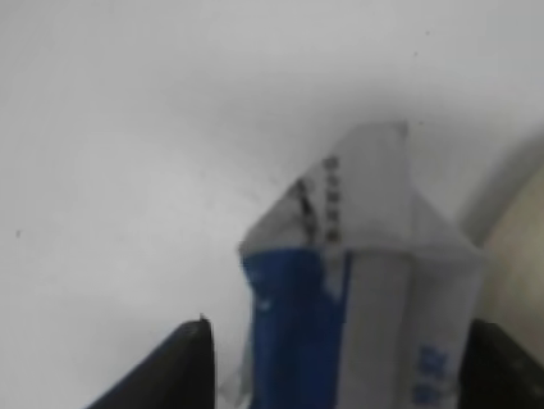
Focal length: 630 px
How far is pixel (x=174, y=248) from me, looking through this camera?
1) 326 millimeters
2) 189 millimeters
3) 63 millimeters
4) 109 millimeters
2
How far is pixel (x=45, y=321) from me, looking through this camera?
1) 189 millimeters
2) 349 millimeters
1
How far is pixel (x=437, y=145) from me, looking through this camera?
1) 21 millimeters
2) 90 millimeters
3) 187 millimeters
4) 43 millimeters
3
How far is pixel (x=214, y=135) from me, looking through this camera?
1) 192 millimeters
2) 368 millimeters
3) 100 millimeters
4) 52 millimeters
1
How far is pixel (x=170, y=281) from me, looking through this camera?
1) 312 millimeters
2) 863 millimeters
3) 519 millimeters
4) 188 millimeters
4
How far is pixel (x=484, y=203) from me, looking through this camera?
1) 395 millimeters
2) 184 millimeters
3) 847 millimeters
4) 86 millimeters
2
